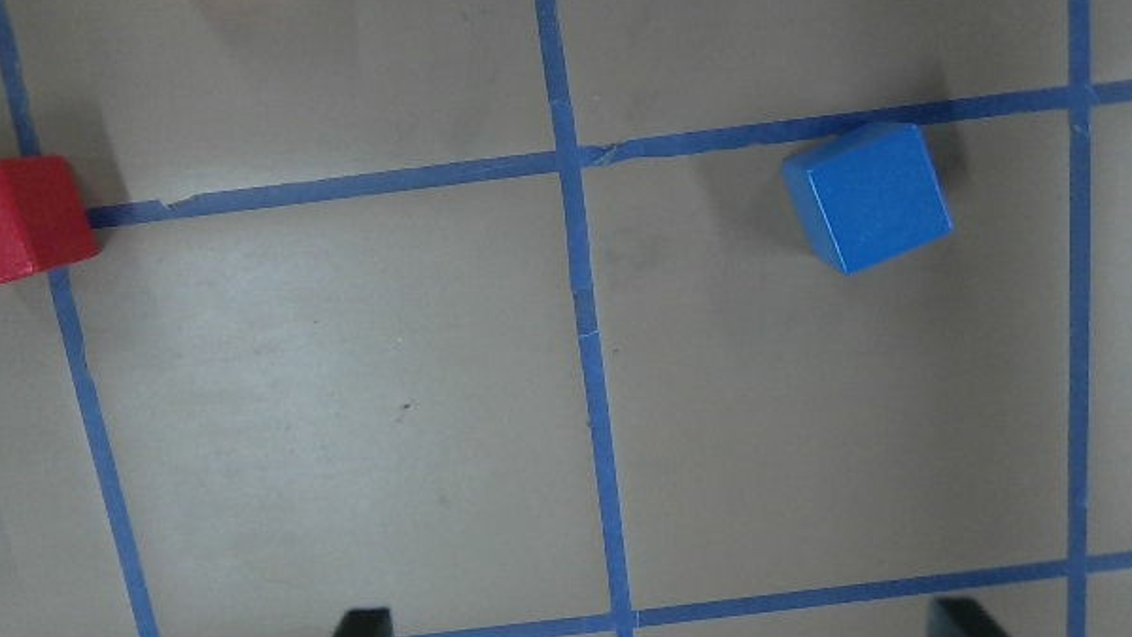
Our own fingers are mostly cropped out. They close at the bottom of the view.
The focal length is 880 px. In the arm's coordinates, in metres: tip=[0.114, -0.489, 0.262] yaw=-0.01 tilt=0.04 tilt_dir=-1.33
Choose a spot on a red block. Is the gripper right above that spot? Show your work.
Red block: at (33, 216)
Spot straight below the gripper: (609, 341)
Error right in the picture: about -0.244 m
Error up in the picture: about 0.069 m
Picture right, in the arm's axes = (cos(yaw), sin(yaw)) = (cos(-0.01), sin(-0.01)) = (1.000, -0.010)
Picture up, in the arm's axes = (-sin(yaw), cos(yaw)) = (0.010, 1.000)
Move = error right * picture right + error up * picture up = -0.244 * (1.000, -0.010) + 0.069 * (0.010, 1.000) = (-0.243, 0.071) m
New position = tip + move = (0.114, -0.489) + (-0.243, 0.071) = (-0.129, -0.418) m
Length of the move = sqrt((-0.243)^2 + 0.071^2) = 0.253 m
Lined up (within 0.02 m)? 0.253 >= 0.02, so no
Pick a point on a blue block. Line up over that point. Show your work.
Blue block: at (864, 191)
Spot straight below the gripper: (609, 341)
Error right in the picture: about 0.104 m
Error up in the picture: about 0.071 m
Picture right, in the arm's axes = (cos(yaw), sin(yaw)) = (cos(-0.01), sin(-0.01)) = (1.000, -0.010)
Picture up, in the arm's axes = (-sin(yaw), cos(yaw)) = (0.010, 1.000)
Move = error right * picture right + error up * picture up = 0.104 * (1.000, -0.010) + 0.071 * (0.010, 1.000) = (0.105, 0.070) m
New position = tip + move = (0.114, -0.489) + (0.105, 0.070) = (0.219, -0.419) m
Length of the move = sqrt(0.105^2 + 0.070^2) = 0.126 m
Lined up before moving (within 0.02 m)? 0.126 >= 0.02, so no
